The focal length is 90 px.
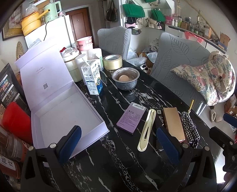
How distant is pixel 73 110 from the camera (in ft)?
0.945

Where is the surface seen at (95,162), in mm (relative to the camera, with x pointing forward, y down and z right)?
(182, 155, -56)

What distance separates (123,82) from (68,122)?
0.728 ft

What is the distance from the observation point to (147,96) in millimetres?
310

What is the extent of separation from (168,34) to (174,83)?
305mm

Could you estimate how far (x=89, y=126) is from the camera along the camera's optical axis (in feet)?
0.803

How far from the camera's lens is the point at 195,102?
340 mm

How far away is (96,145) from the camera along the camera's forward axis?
21.2 centimetres

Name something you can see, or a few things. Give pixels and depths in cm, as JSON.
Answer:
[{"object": "open pale lilac box", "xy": [65, 118], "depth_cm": 26.9}, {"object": "tape roll", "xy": [112, 61], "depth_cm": 41.6}, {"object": "milk carton", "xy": [92, 78], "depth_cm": 27.5}, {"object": "egg", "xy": [126, 78], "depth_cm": 33.0}, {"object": "cream hair clip", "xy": [146, 130], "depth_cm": 21.1}, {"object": "purple carton", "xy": [131, 118], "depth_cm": 24.2}]

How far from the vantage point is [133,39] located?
68.10 inches

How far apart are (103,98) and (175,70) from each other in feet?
1.159

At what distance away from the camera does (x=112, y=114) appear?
273 millimetres

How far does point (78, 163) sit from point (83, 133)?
8.9 centimetres

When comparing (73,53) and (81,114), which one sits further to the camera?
(73,53)

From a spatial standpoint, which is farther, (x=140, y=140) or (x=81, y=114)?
(x=81, y=114)

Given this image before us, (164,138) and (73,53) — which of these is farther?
(73,53)

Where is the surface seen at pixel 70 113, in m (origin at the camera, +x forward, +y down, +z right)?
(0.280, 0.047, -0.165)

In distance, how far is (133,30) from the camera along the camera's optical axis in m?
1.529
